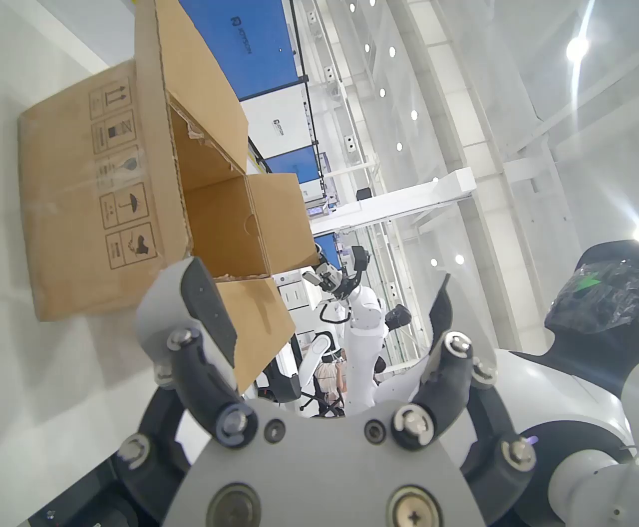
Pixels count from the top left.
farther from camera (point (415, 16) vs point (511, 56)) = Point (415, 16)
farther from camera (point (272, 319) vs point (563, 60)) = Point (563, 60)
farther from camera (point (283, 85) vs point (266, 306)) = Point (283, 85)
point (266, 306) → point (415, 16) length = 7.00 m
straight-line distance point (283, 85) to point (511, 56) = 4.01 m
